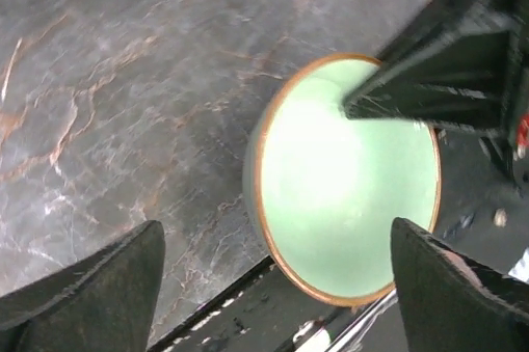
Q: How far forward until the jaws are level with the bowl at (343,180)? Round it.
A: approximately 8 cm
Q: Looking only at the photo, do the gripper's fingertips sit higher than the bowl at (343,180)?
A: no
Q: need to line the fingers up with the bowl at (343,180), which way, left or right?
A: right
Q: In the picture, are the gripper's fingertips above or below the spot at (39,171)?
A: below
